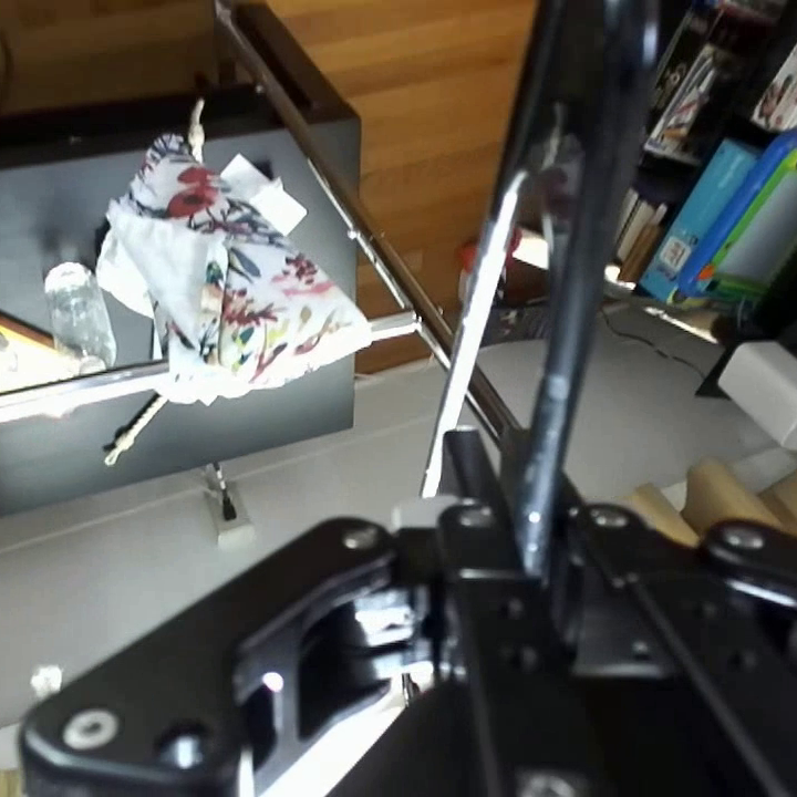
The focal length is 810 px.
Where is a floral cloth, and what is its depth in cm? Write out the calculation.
Position in the image: (202, 269)
Endpoints: (110, 207), (292, 379)
Span in the image = √((292 - 110)² + (379 - 207)²) = 250 px
Actual span ≈ 22.7 cm
Depth = focal length · actual span / span in the image = 810 · 22.7 / 250 = 73.5 cm
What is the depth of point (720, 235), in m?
1.52
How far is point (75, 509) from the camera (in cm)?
174.6
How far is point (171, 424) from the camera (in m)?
1.25
